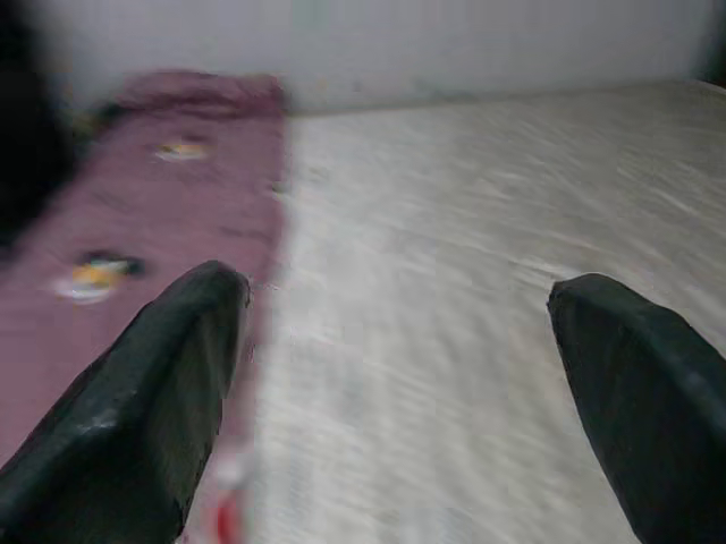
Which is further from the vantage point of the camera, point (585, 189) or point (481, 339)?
point (585, 189)

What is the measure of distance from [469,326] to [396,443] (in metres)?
0.195

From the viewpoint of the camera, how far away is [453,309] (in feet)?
2.077

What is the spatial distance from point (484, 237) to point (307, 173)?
42.6 centimetres

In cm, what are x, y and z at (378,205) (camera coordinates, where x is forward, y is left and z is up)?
(87.8, -3.0, 11.6)

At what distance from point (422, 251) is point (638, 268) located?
1.053 ft

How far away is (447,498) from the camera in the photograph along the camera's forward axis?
1.412ft

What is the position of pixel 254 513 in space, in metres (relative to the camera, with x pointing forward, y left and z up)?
(0.423, 0.099, -0.227)

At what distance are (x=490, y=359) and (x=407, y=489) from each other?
0.628 ft

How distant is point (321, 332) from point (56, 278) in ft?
1.441

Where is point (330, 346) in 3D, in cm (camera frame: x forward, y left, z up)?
(59.3, 4.1, -10.2)

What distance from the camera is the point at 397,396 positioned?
0.525 metres

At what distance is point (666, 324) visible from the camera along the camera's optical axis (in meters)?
0.073

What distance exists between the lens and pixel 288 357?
0.581 metres

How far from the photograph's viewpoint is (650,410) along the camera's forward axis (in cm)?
7.0

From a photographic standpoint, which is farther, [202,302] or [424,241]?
[424,241]

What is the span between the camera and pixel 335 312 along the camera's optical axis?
0.645 m

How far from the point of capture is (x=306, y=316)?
63.9cm

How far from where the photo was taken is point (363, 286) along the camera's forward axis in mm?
687

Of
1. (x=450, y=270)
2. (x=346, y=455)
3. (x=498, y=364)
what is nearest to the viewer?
(x=346, y=455)

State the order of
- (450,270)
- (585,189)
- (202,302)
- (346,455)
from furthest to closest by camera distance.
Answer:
(585,189) > (450,270) > (346,455) > (202,302)

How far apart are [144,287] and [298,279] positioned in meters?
0.224

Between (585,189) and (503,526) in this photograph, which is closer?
(503,526)
